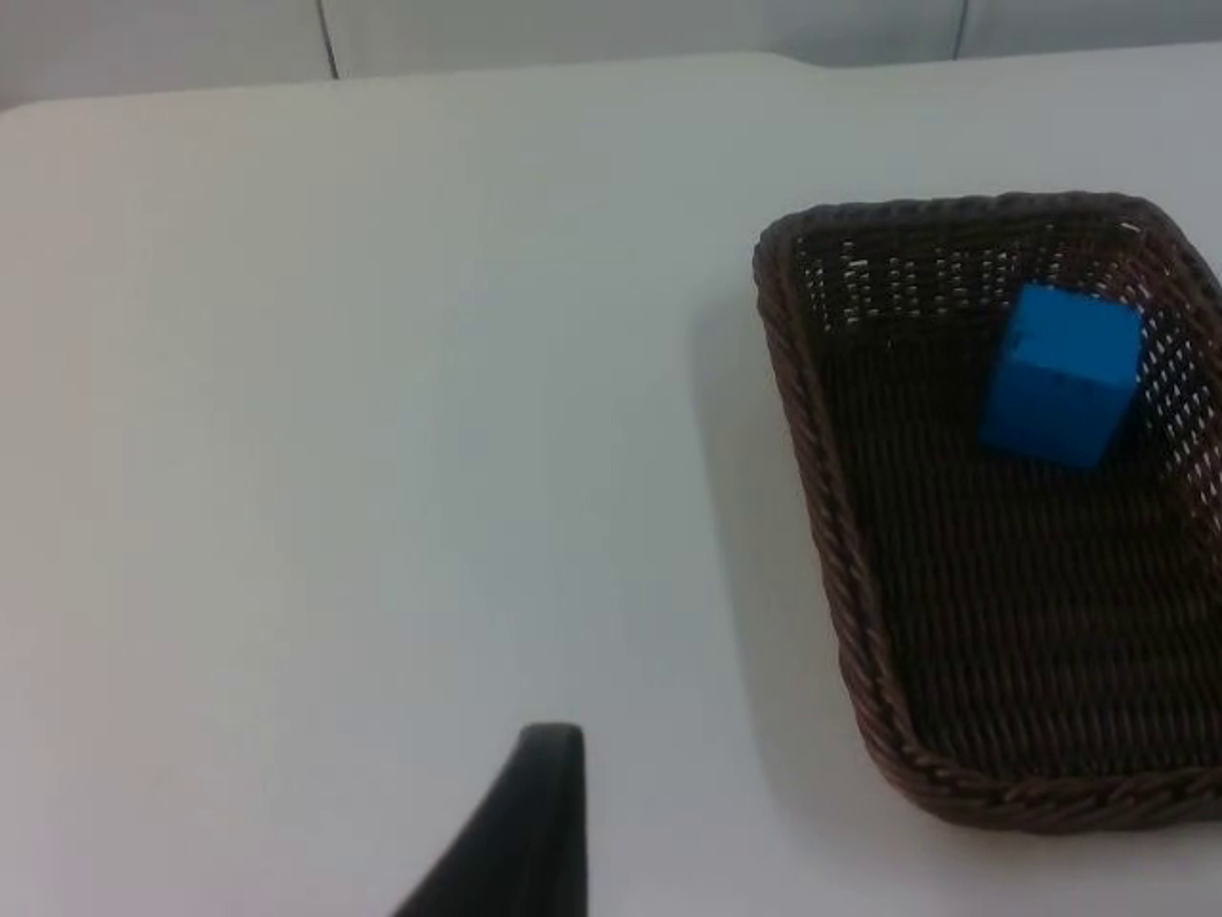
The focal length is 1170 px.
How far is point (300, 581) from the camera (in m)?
0.481
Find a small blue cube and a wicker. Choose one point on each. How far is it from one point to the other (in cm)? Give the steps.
Small blue cube: pixel (1072, 348), depth ≈ 47.2 cm
Wicker: pixel (1028, 621), depth ≈ 45.7 cm
Gap in the image plane ≈ 11.0 cm
Depth gap = 47.2 - 45.7 = 1.5 cm
Distance = √(gap in the image plane² + depth gap²) = √(11.0² + 1.5²) = 11.1 cm
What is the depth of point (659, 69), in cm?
73.6
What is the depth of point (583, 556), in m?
0.488
